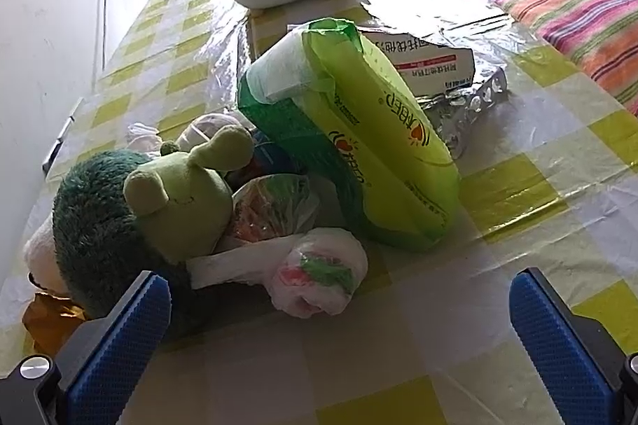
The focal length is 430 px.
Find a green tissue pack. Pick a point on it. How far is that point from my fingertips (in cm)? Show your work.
Where the fingertips would meet: pixel (337, 272), depth ≈ 13.1 cm
Green tissue pack: pixel (371, 149), depth ≈ 20.8 cm
Forward = object depth - fingertip depth = 20.8 - 13.1 = 7.7 cm
Right of the fingertips ≈ 1.7 cm
Down from the fingertips ≈ -4.0 cm
Straight-line distance = √(forward² + right² + down²) = √(7.7² + 1.7² + (-4.0)²) = 8.8 cm
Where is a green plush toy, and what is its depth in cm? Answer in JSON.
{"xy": [154, 205], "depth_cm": 18.9}
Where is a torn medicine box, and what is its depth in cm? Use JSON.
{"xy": [431, 58], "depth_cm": 28.6}
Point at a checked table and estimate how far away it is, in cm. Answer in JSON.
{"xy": [392, 408], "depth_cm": 17.4}
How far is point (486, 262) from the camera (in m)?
0.220
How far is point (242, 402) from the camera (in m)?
0.192
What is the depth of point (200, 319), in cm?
22.6
